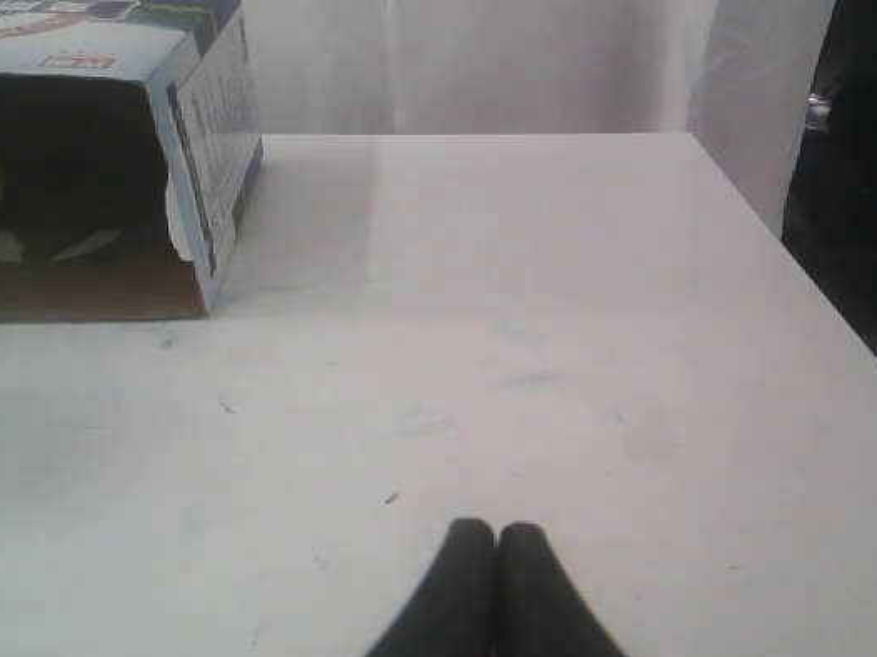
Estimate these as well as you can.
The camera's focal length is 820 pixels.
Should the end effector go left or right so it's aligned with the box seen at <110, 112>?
Left
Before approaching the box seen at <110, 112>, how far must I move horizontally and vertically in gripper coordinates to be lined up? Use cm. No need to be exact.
Left 18 cm, then up 5 cm
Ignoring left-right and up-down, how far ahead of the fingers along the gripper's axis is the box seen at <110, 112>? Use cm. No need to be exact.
32 cm
